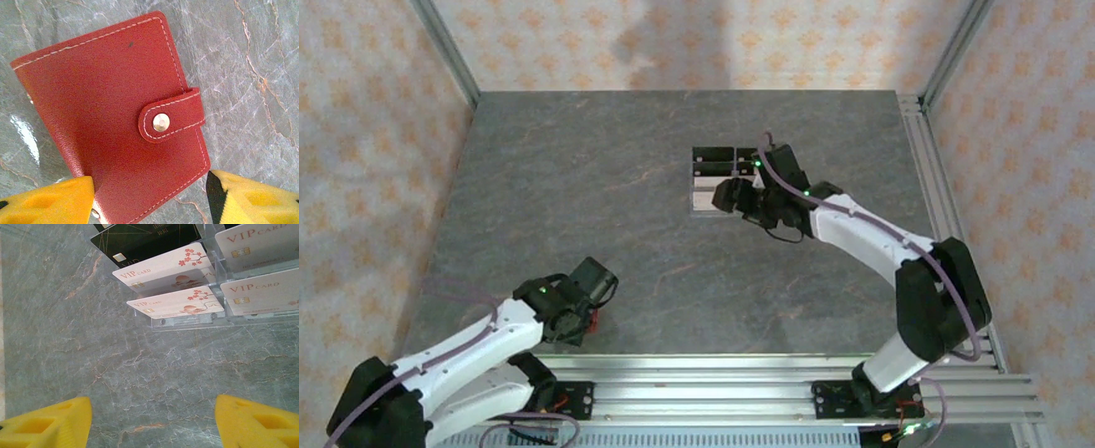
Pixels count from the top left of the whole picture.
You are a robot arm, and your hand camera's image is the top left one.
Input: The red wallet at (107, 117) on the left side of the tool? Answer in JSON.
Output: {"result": true}
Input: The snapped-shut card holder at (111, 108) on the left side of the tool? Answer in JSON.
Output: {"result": true}
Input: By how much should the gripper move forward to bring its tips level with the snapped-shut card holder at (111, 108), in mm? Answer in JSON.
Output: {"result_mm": 11}
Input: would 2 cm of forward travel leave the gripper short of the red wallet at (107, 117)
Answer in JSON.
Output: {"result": false}
